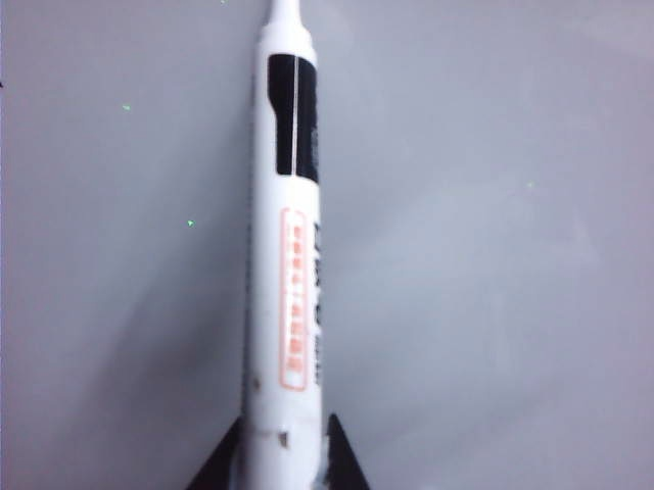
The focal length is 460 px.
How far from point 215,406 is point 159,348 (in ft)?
0.117

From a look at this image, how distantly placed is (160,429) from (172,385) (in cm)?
2.0

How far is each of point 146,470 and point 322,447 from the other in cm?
16.1

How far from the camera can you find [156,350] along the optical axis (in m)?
0.207

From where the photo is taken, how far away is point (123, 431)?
0.207m

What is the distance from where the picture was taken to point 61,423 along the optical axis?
0.676 feet

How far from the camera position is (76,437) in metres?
0.206

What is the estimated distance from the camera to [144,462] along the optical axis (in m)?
0.207

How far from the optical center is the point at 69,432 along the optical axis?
20.6cm

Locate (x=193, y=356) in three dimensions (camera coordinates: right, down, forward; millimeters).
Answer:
(-62, 50, 208)

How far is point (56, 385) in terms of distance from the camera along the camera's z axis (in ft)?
0.676

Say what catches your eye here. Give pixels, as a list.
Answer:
- white marker pen [286,256]

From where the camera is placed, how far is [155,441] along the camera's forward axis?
0.207 meters

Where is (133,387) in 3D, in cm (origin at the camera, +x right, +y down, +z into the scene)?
(-8.9, 6.4, 20.8)

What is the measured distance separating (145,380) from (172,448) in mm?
33
